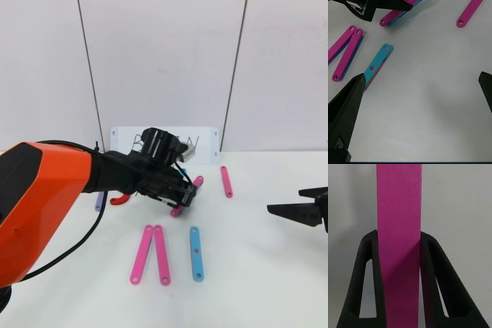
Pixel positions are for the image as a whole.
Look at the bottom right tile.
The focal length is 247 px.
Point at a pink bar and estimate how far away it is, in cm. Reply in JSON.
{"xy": [399, 209], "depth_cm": 10.9}
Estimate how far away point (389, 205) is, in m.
0.109
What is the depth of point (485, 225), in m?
0.164
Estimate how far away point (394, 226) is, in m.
0.112
